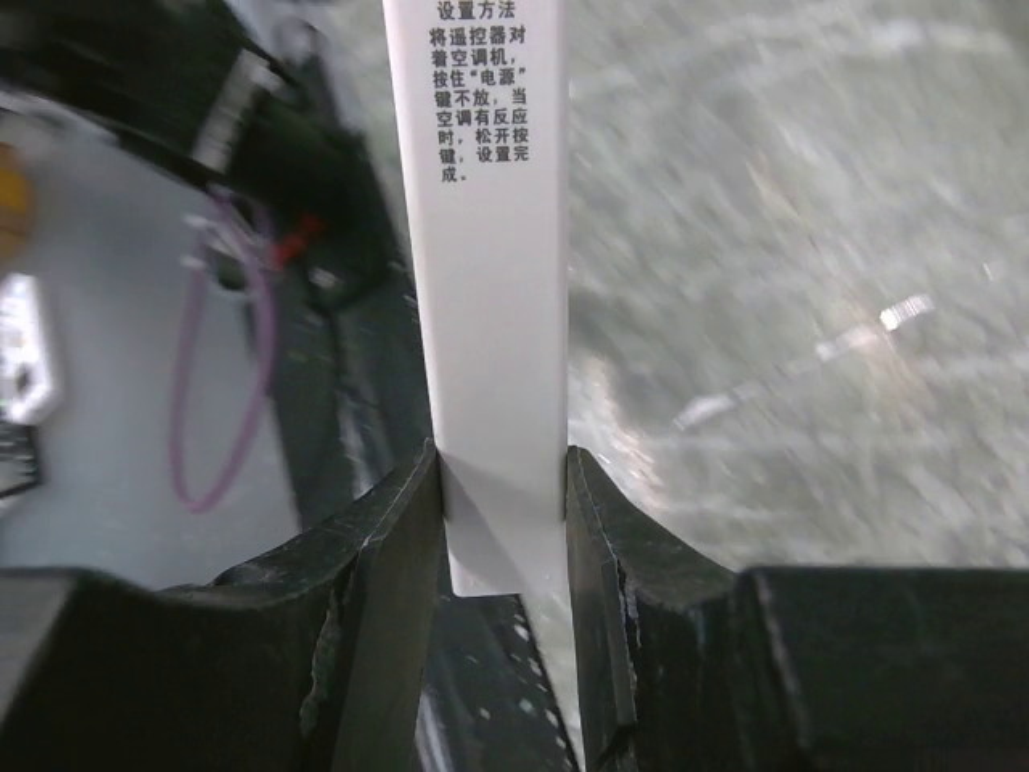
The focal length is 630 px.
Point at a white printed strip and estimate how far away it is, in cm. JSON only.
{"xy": [479, 84], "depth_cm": 10.0}
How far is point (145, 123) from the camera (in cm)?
29.1
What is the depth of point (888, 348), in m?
0.253
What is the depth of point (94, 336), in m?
0.503
